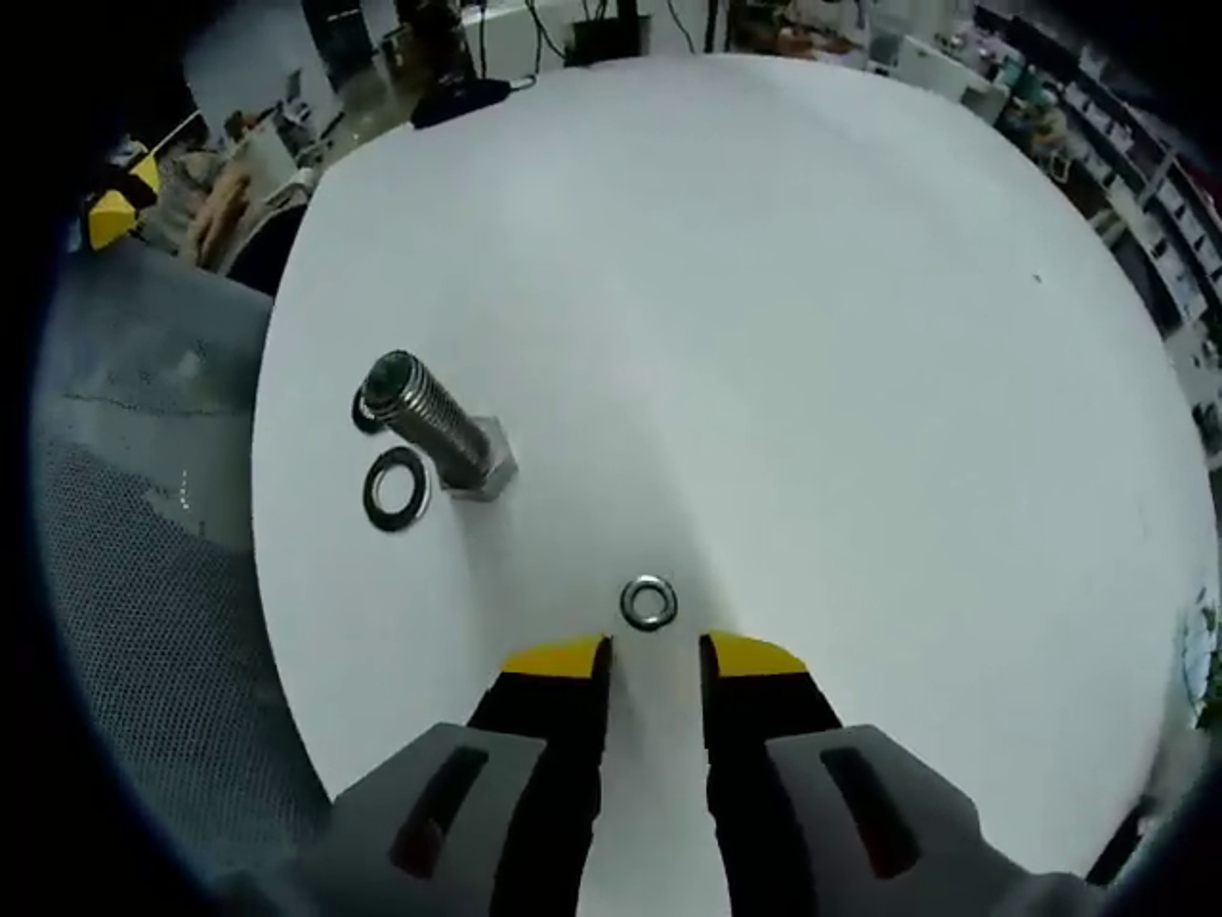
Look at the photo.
To grasp the smaller silver washer, the gripper must open about 1.9 cm.
The smaller silver washer is at a depth of 13.0 cm.
